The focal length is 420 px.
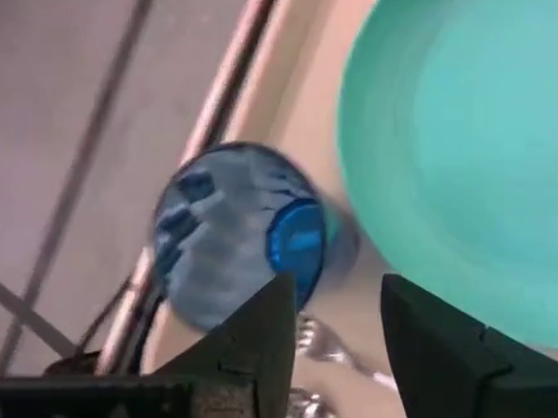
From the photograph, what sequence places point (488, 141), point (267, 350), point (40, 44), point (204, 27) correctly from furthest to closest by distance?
point (40, 44) → point (204, 27) → point (488, 141) → point (267, 350)

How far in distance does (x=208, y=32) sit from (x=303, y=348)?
4.802ft

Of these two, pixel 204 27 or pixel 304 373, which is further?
pixel 204 27

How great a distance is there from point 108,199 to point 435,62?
5.069 feet

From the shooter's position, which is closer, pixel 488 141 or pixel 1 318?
pixel 488 141

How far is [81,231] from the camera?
5.444 feet

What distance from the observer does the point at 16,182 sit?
1857 mm

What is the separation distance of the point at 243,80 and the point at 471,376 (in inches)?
12.22

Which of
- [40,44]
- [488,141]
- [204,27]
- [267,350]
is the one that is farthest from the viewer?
[40,44]

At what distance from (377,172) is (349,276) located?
0.073 metres

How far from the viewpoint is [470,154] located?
257mm

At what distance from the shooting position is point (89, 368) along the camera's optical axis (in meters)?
0.361

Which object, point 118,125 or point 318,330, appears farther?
point 118,125

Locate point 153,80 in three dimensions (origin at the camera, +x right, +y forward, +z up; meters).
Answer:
(-0.471, 1.600, 0.485)

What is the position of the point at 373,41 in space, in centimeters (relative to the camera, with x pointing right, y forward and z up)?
(6.0, 26.0, 10.6)

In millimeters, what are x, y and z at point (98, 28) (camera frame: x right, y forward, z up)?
(-743, 1763, 744)

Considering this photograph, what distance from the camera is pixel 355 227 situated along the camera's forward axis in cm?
28.4

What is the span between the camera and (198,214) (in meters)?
0.215

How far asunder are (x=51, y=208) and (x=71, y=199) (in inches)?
4.33

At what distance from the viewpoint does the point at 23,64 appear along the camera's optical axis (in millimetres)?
1935

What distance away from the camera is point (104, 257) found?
1592mm

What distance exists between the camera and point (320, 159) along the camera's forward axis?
0.304 meters

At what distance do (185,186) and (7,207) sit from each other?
2.003m
